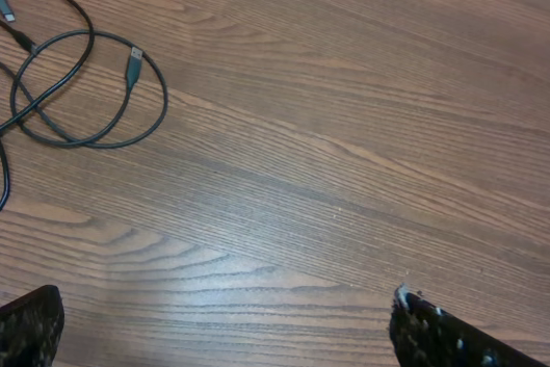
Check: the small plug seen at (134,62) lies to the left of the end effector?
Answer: Yes.
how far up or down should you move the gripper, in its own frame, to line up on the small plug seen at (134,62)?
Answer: Up: 3.3 cm.
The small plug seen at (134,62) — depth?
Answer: Around 37.2 cm.
